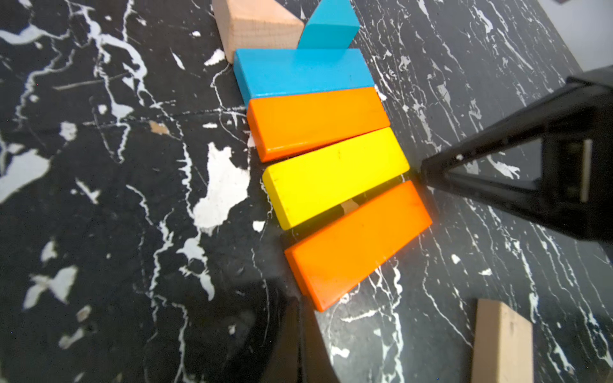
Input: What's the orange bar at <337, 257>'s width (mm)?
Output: 29 mm.
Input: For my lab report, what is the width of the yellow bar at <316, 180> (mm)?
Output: 29 mm.
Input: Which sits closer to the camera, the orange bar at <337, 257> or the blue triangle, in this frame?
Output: The orange bar.
